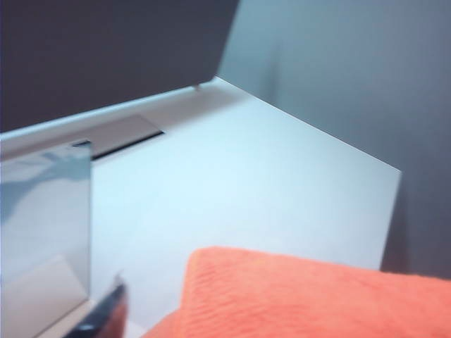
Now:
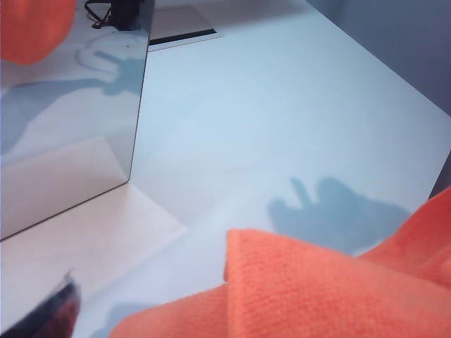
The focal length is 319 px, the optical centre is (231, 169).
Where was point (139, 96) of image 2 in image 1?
[88, 218]
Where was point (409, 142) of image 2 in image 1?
[355, 196]
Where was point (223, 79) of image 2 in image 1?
[175, 173]
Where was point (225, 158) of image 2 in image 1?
[185, 249]
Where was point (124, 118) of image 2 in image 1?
[77, 240]
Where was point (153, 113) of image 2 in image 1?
[111, 221]
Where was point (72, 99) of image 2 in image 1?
[24, 238]
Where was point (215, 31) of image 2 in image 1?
[163, 132]
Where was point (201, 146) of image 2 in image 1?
[161, 243]
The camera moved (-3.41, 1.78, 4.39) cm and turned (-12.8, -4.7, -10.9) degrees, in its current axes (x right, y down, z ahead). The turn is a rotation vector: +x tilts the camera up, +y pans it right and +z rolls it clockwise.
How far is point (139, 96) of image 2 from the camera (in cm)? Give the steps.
Match in image 1: (88, 218)
Lens distortion: small
Without the rotation = (88, 218) rotated by (12.8, 4.7, 10.9) degrees = (119, 122)
Shift in y = 122 - 96 = 26 px
Pixels from centre = 122 - 169 = -47 px
Depth = (focal length × move down - pixels from centre × move ahead) / shift = (319 × 1.78 - (-47) × 4.39) / 26 = (567.82 - (-206.33)) / 26 = 774.15 / 26 = 29.8 cm
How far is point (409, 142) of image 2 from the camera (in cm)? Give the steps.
Match in image 1: (355, 196)
Lens distortion: small
Without the rotation = (355, 196) rotated by (12.8, 4.7, 10.9) degrees = (385, 151)
Shift in x = 385 - 409 = -24 px
Pixels from centre = 385 - 231 = 154 px
Depth = (focal length × move right - pixels from centre × move ahead) / shift = (319 × (-3.41) - 154 × 4.39) / (-24) = (-1087.79 - 676.06) / (-24) = -1763.85 / (-24) = 73.5 cm
